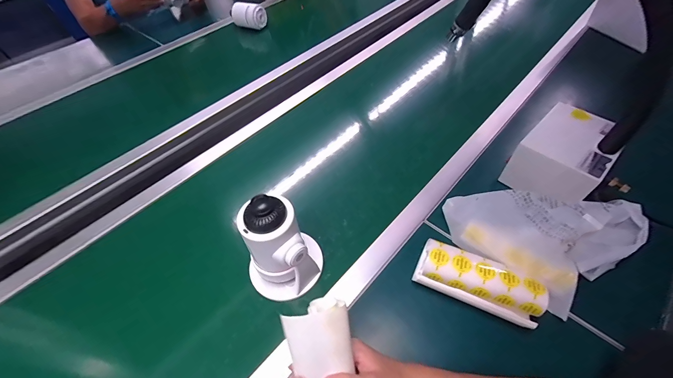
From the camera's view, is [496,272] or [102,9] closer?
[496,272]

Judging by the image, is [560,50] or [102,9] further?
[102,9]

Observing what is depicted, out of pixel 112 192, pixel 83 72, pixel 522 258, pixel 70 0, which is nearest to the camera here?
pixel 522 258

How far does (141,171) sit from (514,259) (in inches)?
37.54

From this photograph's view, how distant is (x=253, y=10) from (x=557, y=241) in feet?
3.682

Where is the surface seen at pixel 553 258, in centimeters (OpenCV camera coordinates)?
(32.8, 10.5, 44.9)

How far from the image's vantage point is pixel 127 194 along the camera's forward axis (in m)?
0.868

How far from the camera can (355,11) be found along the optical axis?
1.802 meters

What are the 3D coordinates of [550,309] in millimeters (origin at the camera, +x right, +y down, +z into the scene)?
(313, 177, 436)

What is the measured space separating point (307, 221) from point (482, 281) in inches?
11.97

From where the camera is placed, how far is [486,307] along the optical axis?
1.398 ft

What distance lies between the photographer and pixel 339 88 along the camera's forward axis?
49.63 inches

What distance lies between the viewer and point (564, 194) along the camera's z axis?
50.7 cm

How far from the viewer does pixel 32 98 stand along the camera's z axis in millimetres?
953

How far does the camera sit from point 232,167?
145.8 centimetres

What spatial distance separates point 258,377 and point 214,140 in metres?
0.706

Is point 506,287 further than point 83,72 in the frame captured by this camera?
No

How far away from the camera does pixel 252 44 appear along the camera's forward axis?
1.136 m

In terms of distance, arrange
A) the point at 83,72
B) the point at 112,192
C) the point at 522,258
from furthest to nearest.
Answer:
the point at 83,72
the point at 112,192
the point at 522,258

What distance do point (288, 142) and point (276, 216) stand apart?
1.152 meters

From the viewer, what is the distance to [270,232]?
0.385m

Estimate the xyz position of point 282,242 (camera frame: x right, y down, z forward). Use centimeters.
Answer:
(-7.2, 7.2, 40.1)

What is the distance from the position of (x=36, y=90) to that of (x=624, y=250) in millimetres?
1565
